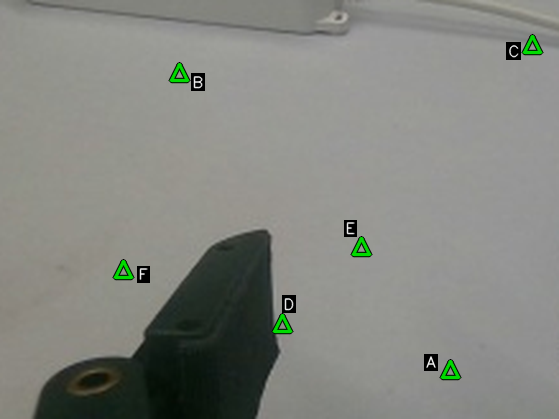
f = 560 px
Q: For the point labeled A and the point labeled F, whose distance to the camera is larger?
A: The point labeled F.
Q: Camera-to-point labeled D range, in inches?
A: 7.4 inches.
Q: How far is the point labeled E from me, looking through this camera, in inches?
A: 8.3 inches.
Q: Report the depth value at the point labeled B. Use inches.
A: 12.5 inches.
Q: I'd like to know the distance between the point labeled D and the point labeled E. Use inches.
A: 1.8 inches.
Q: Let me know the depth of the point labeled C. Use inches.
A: 13.1 inches.
